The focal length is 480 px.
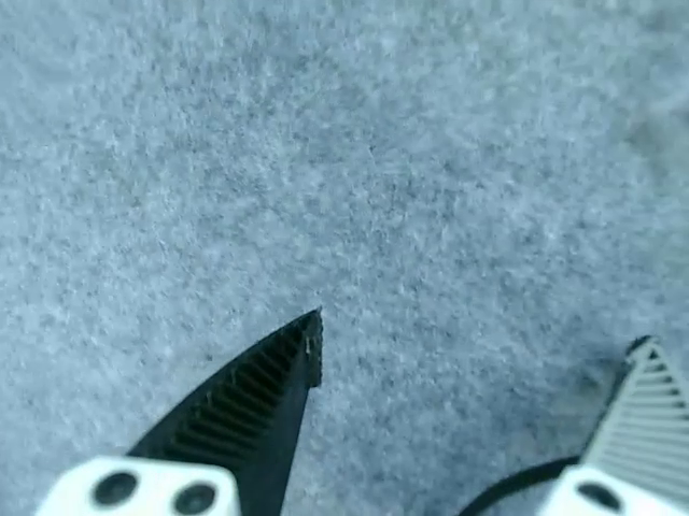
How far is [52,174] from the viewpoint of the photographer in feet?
0.557

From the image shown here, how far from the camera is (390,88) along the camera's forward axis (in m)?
0.132

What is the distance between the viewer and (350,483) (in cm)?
14.0

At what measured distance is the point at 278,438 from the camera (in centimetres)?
9.8

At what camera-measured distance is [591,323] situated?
0.390ft

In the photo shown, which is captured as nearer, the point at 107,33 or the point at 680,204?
the point at 680,204

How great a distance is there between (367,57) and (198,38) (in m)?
0.055

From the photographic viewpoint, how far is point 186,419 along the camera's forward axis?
89 millimetres

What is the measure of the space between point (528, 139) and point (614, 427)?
0.070m

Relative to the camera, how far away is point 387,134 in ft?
0.435

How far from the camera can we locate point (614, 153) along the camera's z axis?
4.56 inches

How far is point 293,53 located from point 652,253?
0.352 ft

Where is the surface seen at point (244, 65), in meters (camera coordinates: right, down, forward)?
(-0.029, -0.058, 0.145)

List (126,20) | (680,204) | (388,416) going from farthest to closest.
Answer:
(126,20) > (388,416) > (680,204)

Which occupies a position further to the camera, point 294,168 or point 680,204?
point 294,168

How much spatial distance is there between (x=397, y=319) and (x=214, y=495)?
0.237ft

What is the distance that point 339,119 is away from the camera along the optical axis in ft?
0.448

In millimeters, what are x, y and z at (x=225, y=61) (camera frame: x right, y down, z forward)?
(-35, -59, 147)

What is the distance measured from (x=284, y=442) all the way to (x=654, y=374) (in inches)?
2.98

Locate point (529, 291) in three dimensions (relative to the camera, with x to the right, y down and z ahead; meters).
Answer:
(0.047, 0.008, 0.123)

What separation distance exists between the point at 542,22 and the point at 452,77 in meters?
0.024

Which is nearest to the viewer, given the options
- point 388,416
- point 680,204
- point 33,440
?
point 680,204

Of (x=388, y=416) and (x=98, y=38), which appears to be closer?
(x=388, y=416)
